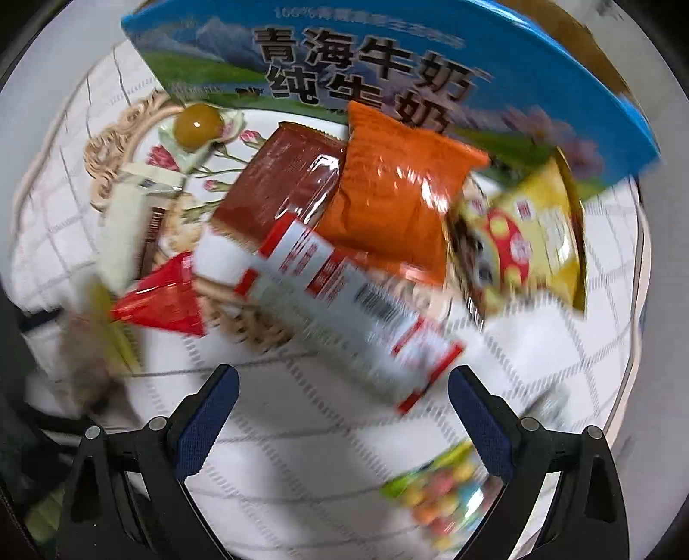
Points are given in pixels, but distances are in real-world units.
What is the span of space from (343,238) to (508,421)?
0.119 metres

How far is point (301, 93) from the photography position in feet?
0.455

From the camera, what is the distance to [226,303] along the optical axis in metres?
0.151

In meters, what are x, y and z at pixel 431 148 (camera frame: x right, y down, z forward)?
(0.055, -0.088, 0.140)

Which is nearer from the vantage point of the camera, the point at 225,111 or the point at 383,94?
the point at 383,94

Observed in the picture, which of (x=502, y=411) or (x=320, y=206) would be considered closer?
(x=502, y=411)

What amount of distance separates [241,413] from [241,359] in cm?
3.6

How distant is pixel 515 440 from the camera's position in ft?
0.180

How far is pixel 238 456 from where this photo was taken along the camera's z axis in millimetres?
142

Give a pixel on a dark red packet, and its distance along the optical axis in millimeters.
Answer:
[280, 185], 144 millimeters

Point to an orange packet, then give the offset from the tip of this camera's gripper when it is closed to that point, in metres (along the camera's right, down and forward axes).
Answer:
(387, 194), offset (0.024, -0.091, 0.012)

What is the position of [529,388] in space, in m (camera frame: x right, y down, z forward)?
(0.120, 0.062, 0.132)

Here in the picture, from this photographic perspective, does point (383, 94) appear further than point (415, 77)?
Yes

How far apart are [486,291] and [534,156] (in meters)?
0.096

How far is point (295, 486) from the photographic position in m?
0.140

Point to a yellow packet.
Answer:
(529, 241)

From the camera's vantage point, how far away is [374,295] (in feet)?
0.469

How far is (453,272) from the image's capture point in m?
0.145

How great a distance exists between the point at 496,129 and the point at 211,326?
0.212 m

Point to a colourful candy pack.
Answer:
(439, 496)

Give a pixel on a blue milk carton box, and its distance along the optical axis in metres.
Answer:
[387, 65], 0.099 metres

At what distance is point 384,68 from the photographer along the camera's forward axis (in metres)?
0.102

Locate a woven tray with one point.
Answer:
(107,142)
